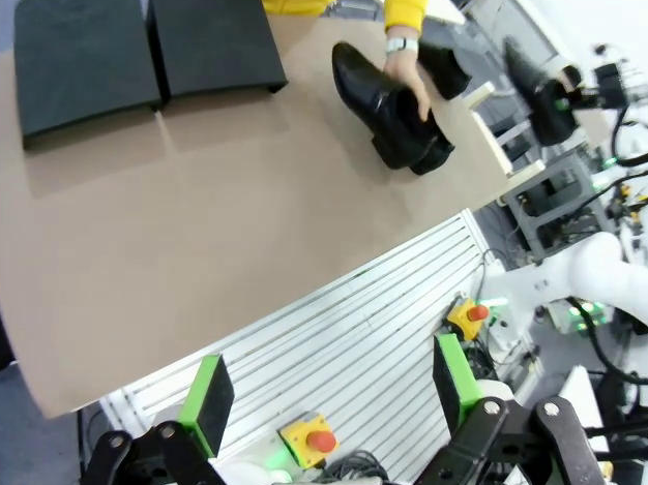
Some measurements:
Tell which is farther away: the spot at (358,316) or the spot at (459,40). The spot at (459,40)
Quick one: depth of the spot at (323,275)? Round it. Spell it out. Sixty centimetres
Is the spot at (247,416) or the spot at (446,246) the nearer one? The spot at (247,416)
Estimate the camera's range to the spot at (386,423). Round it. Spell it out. Seventy-two centimetres
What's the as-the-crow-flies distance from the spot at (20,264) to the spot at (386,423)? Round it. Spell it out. Seventy-two centimetres
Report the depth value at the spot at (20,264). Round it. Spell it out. Thirty-seven centimetres
